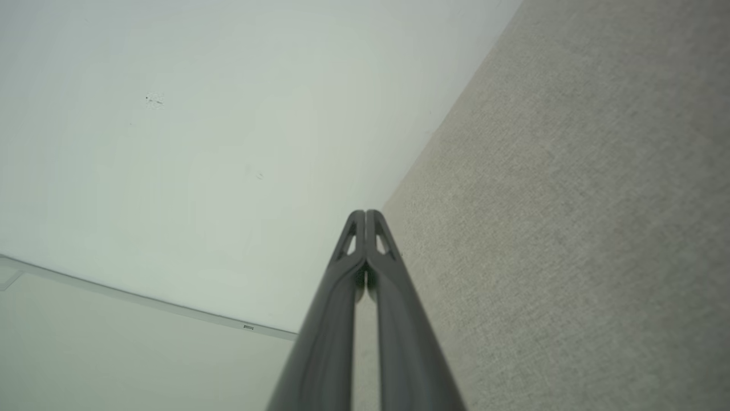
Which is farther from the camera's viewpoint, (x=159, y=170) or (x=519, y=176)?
(x=159, y=170)

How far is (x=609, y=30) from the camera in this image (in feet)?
0.598

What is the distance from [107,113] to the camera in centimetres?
59.6

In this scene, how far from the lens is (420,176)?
39.2 cm

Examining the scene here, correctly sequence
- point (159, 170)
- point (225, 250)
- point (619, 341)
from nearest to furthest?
point (619, 341) < point (159, 170) < point (225, 250)

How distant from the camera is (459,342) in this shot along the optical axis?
21.1 centimetres

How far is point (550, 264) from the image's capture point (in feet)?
0.545

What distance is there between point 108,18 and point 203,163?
31.8cm

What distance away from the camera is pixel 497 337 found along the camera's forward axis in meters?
0.183

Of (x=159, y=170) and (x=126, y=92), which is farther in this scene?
(x=159, y=170)

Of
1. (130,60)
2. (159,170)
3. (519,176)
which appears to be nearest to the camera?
(519,176)

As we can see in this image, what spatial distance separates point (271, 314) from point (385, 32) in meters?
0.989

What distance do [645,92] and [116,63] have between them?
792 millimetres

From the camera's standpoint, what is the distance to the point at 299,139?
0.620m

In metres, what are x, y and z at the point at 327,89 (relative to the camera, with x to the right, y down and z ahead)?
(-0.071, -0.224, 0.556)

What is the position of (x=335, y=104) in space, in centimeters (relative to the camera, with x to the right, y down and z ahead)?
(-5.6, -20.1, 57.2)

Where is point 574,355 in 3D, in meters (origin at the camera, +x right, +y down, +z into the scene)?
(0.111, 0.081, 0.139)

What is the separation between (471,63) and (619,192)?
46.0cm

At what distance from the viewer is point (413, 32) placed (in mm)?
494

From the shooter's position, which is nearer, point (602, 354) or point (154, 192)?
point (602, 354)

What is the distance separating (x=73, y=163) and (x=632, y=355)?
1.036 m

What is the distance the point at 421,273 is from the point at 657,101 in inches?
8.65

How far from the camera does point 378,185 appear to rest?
68.8cm
